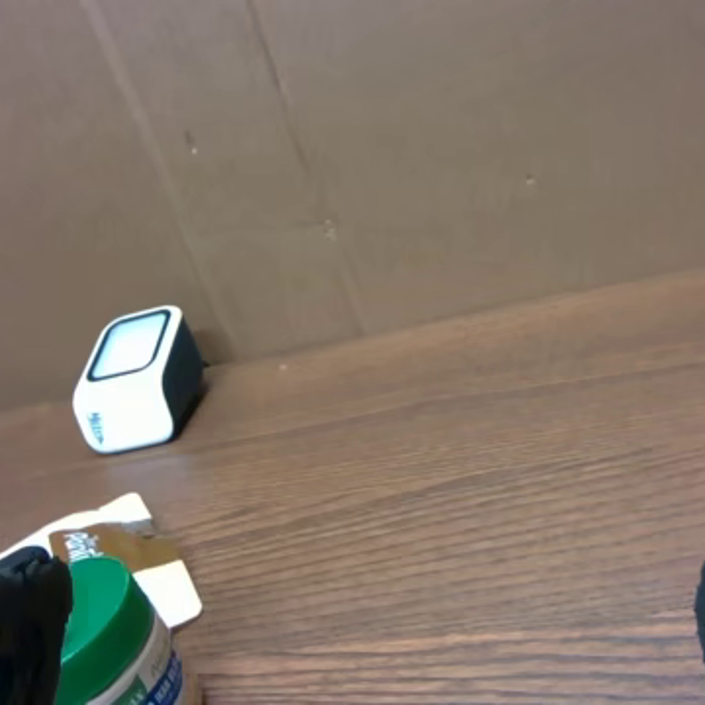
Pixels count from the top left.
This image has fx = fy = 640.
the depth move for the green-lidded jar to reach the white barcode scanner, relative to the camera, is farther
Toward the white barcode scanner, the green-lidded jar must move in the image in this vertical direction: up.
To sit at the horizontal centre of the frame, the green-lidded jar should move right.
